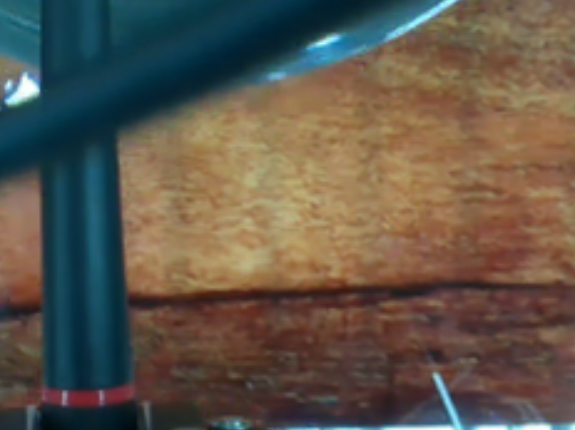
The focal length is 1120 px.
Estimate the distance between the camera and the surface at (172, 160). -> approx. 464mm
Tell me if the surface at (406, 55) is nearer to the camera than 700mm. -> yes
What's the camera depth reading for the surface at (250, 344)? -> approx. 496mm
Give the depth of the surface at (3, 364) relative to the camera. -> approx. 488mm
